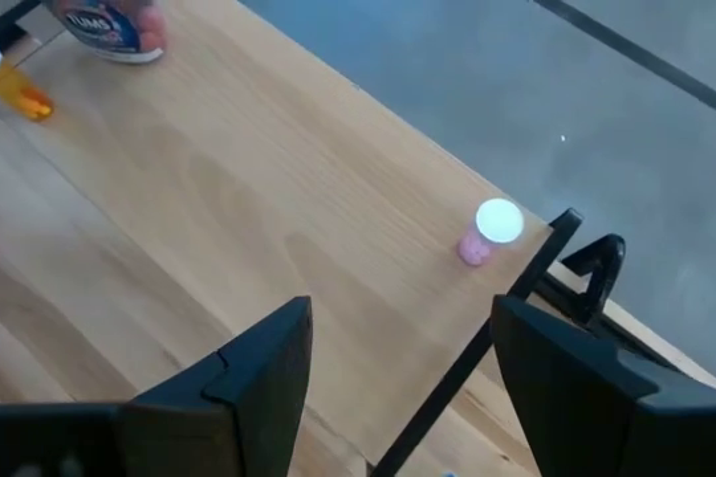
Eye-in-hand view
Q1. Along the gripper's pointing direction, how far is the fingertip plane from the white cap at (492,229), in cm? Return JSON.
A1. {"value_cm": 12.9}

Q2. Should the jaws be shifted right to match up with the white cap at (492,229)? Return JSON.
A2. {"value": true}

